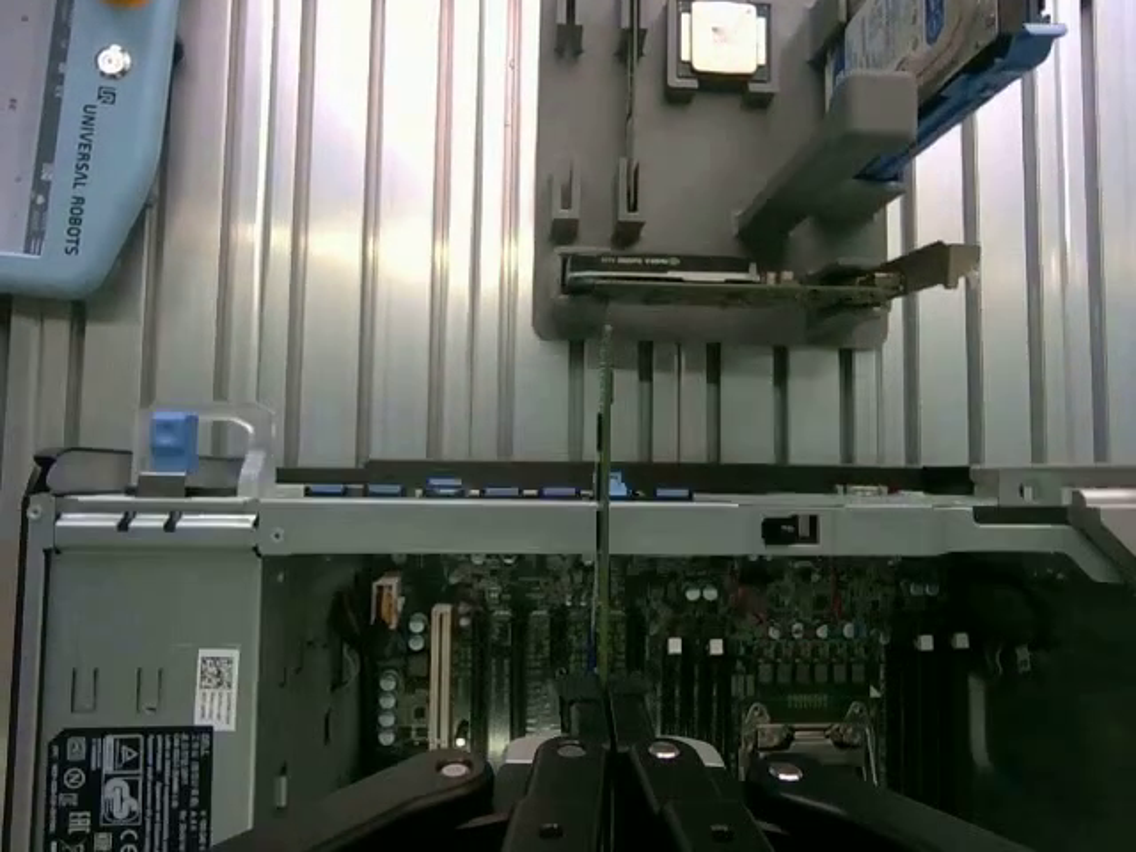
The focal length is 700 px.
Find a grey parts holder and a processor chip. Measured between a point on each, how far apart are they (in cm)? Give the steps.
Grey parts holder: pixel (696, 176), depth: about 40.4 cm
Processor chip: pixel (728, 31), depth: about 39.7 cm
Difference in the image plane: about 8.4 cm
Depth difference = 40.4 - 39.7 = 0.7 cm
Straight-line distance = sqrt(difference in the image plane^2 + depth difference^2) = sqrt(8.4^2 + 0.7^2) = 8.4 cm
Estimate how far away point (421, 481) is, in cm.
37.3
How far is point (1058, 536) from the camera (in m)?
0.253
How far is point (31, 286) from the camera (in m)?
0.355
